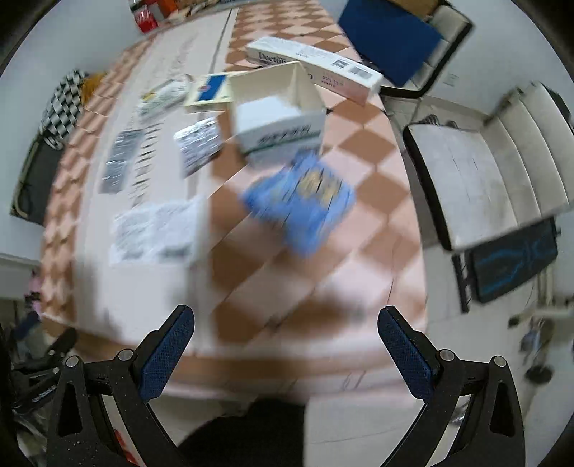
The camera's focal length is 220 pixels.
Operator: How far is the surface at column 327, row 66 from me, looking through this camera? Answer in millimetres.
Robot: Around 216 mm.
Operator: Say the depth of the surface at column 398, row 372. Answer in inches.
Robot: Around 7.0 in.
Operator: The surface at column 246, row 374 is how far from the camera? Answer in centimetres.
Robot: Around 19.1 cm.
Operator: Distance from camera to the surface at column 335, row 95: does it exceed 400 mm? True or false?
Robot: False.
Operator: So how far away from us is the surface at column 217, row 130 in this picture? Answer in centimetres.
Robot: Around 24.1 cm.
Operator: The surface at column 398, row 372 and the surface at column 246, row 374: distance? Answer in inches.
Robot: Around 6.1 in.
